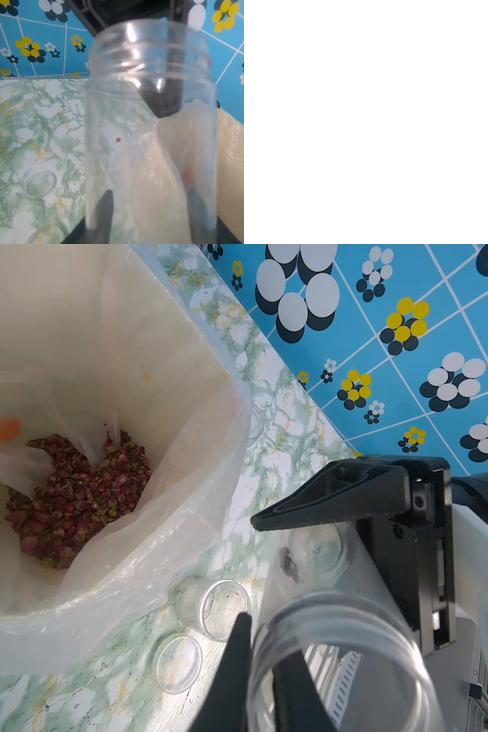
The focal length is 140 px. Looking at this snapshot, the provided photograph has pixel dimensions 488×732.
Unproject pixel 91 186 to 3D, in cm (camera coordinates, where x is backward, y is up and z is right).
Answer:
(-14.5, -6.0, -2.9)

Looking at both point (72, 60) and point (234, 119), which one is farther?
point (72, 60)

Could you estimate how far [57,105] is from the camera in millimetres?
551

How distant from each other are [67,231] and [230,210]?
0.320 meters

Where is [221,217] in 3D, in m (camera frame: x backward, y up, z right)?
(-0.060, -0.044, 0.049)

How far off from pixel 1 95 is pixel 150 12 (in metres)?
0.601

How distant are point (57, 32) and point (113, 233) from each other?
68.9 centimetres

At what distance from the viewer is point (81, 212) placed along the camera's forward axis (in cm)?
9.4

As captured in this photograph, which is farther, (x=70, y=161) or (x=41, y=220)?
(x=70, y=161)

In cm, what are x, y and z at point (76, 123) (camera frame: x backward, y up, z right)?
(-51.3, -0.5, -15.3)

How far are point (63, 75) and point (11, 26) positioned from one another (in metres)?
0.221

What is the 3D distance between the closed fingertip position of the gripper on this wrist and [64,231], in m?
0.050

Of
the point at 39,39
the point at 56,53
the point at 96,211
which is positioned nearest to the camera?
the point at 96,211

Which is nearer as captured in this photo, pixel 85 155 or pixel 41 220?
pixel 41 220

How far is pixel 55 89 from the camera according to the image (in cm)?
60.1

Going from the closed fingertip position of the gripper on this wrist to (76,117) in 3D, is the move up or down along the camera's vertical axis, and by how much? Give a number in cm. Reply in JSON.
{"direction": "up", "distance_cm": 6.6}

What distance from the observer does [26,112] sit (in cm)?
50.4

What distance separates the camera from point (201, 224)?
3.06 inches

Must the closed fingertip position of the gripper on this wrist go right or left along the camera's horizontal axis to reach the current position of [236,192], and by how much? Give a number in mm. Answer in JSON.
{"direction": "right", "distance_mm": 211}

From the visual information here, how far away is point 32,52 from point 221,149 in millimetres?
742

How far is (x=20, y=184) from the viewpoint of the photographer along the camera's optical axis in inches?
14.60

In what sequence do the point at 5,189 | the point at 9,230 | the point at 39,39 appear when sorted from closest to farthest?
the point at 9,230 → the point at 5,189 → the point at 39,39

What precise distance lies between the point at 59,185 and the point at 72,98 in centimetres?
32.1

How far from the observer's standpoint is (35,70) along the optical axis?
0.668 metres

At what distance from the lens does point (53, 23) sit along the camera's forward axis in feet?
1.882

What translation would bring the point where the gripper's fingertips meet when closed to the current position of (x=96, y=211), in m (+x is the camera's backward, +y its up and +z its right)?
(0.019, 0.005, -0.031)
